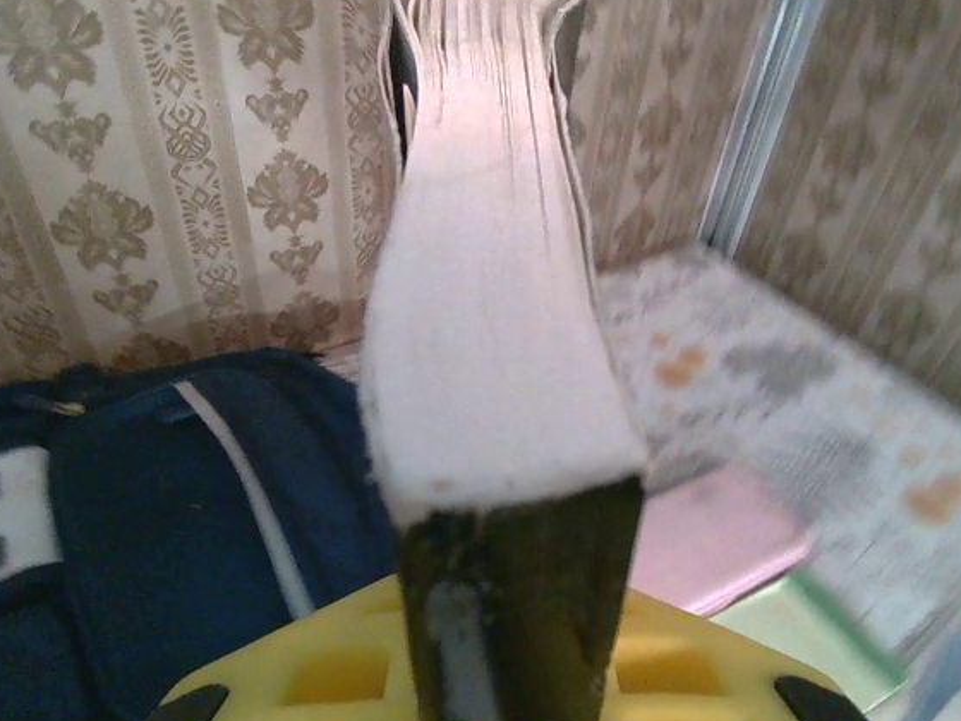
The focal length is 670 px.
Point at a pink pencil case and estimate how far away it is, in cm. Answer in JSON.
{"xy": [716, 539], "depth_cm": 47.8}
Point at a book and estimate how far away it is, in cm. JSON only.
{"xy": [507, 445], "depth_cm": 4.6}
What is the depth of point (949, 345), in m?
0.703
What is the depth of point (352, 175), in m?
0.582
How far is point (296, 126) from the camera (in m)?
0.529
